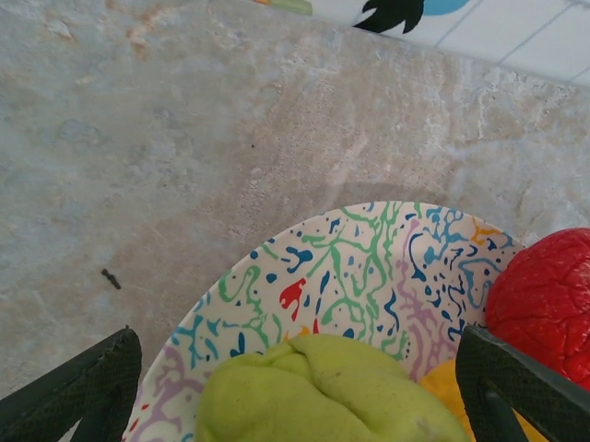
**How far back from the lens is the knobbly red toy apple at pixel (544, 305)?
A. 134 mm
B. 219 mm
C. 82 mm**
A

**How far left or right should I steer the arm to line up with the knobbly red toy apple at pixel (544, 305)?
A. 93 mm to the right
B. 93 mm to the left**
A

